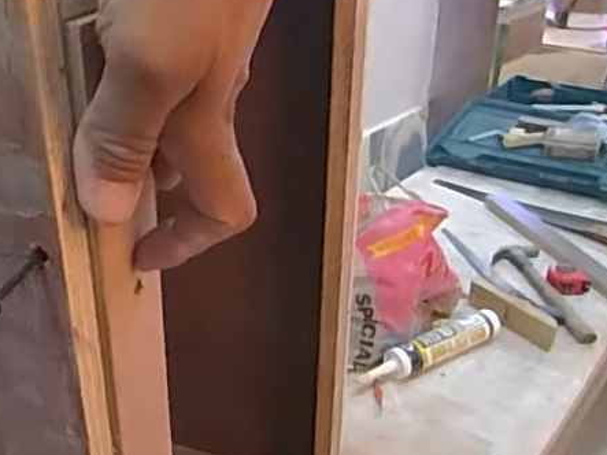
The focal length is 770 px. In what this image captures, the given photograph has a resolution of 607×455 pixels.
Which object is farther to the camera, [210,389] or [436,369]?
[436,369]

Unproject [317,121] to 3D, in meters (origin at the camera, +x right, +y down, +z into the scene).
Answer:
(0.014, -0.110, 0.799)

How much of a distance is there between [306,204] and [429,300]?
0.463 metres

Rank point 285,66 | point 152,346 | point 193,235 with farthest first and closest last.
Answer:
point 285,66 → point 152,346 → point 193,235

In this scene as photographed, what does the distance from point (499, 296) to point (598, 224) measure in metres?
0.380

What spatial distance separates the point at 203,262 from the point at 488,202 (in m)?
0.938

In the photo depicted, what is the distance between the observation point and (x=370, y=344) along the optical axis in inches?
45.47

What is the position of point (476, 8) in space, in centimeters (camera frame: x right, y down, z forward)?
(51.8, -65.8, 236.4)

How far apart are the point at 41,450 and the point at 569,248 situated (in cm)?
132.4

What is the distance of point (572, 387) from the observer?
45.08 inches

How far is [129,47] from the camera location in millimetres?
224

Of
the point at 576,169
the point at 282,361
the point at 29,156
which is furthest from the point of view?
the point at 576,169

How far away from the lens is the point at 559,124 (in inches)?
71.86

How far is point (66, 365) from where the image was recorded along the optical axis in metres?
0.286

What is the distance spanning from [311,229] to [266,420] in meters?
0.257

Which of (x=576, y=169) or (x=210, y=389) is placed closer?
(x=210, y=389)

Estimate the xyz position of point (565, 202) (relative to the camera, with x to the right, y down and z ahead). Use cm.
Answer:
(55.0, -5.3, 166.2)

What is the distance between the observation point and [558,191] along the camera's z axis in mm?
1702

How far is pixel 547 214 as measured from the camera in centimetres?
161.1

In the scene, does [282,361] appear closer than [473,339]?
Yes

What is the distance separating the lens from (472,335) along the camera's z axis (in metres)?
1.201

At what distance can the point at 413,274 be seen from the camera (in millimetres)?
1108

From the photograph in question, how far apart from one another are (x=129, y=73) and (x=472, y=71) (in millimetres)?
2311
